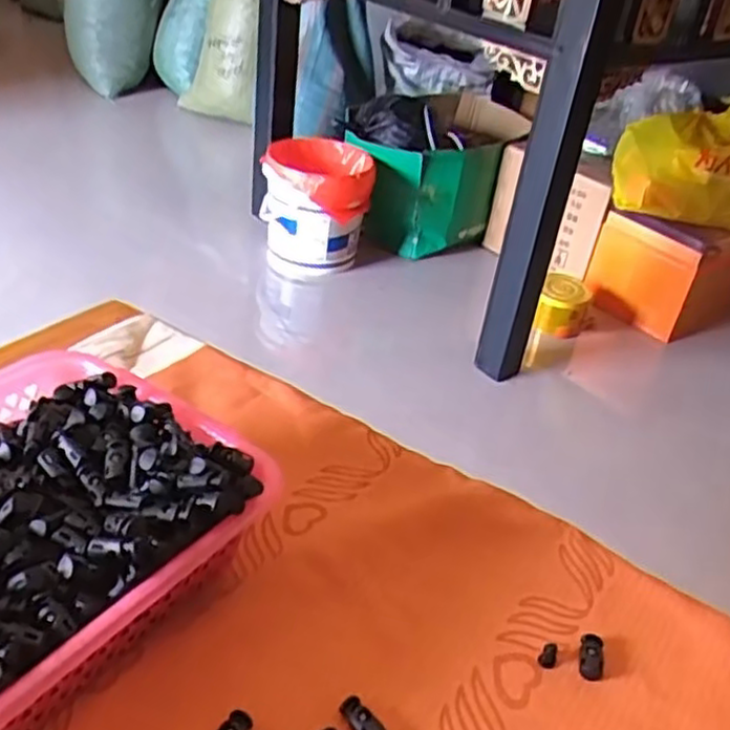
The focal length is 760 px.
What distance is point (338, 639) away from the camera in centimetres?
45.1

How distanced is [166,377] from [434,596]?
313 mm

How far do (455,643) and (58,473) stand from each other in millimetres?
256

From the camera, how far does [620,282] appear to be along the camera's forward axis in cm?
189.6

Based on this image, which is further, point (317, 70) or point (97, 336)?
point (317, 70)

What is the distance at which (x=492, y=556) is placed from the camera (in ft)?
1.73

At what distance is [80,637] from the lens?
0.35 m

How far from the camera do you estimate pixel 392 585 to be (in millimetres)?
491

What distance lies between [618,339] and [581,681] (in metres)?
1.57

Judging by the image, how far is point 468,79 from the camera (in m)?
2.30

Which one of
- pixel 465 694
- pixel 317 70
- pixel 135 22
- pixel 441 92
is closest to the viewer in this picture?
pixel 465 694

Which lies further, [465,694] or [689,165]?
[689,165]

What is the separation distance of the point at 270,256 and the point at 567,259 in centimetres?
80.7

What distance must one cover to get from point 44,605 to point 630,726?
1.057 ft

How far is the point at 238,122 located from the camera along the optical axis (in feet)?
8.47

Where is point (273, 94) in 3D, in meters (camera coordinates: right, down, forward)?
(-0.214, -0.629, 1.774)

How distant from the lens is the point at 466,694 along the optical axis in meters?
0.43

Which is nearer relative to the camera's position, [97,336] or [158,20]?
[97,336]

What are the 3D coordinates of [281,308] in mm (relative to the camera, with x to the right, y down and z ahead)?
(-214, -144, 1957)

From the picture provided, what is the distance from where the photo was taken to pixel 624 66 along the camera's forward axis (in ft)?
4.64

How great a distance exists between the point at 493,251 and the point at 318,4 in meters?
0.89

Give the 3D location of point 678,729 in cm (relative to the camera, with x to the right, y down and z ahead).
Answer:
(17.7, 20.6, 43.1)

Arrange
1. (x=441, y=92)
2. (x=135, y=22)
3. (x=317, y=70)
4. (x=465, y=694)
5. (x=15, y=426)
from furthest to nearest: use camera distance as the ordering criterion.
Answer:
(x=135, y=22) → (x=441, y=92) → (x=317, y=70) → (x=15, y=426) → (x=465, y=694)
